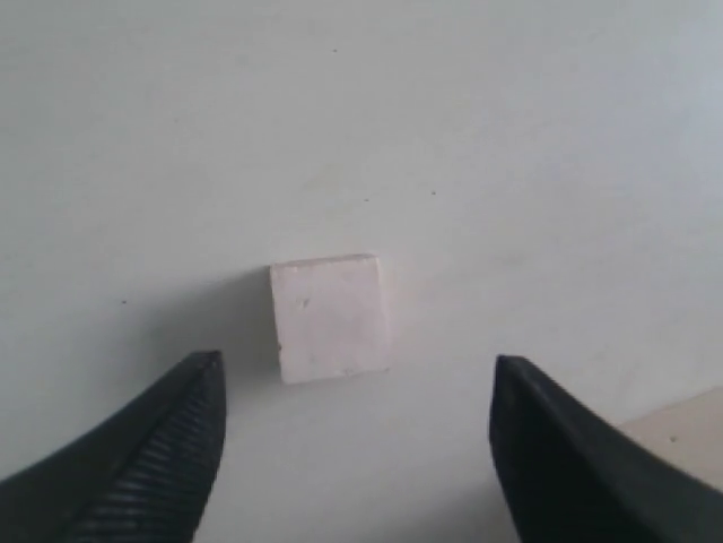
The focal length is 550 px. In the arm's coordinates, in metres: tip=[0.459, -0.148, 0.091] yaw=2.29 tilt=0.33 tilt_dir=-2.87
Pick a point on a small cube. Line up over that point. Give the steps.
Small cube: at (332, 333)
Where the gripper would land: (332, 325)
Gap right in the image ~ 0.000 m
Gap up in the image ~ -0.003 m
Image right, in the arm's axes = (cos(yaw), sin(yaw)) = (cos(2.29), sin(2.29)) = (-0.659, 0.752)
Image up, in the arm's axes = (-sin(yaw), cos(yaw)) = (-0.752, -0.659)
Move = gap right * image right + gap up * image up = 0.000 * (-0.659, 0.752) + (-0.003) * (-0.752, -0.659) = (0.002, 0.002) m
Goal = tip + move = (0.459, -0.148) + (0.002, 0.002) = (0.461, -0.146) m
Distance to move = sqrt(0.002**2 + 0.002**2) = 0.003 m
Lined up before moving (within 0.02 m)? 0.003 < 0.02, so yes
